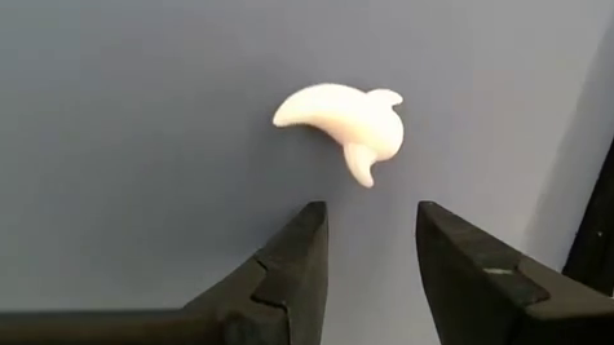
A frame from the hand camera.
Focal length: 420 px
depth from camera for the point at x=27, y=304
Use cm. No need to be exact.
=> Depth: 9 cm.
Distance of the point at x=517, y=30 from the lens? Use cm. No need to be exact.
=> It's 12 cm away.
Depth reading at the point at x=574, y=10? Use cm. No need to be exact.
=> Roughly 12 cm.
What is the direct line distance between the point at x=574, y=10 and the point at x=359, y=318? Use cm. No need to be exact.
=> I'd say 11 cm.
